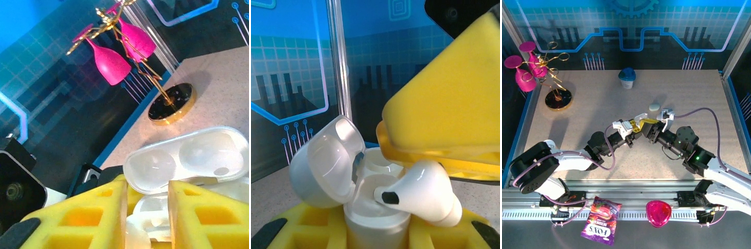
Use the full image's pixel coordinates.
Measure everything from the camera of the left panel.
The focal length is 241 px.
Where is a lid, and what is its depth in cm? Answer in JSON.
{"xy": [189, 160], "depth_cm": 10.1}
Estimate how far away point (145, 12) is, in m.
0.86
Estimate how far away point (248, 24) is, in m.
0.65
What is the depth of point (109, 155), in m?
0.75
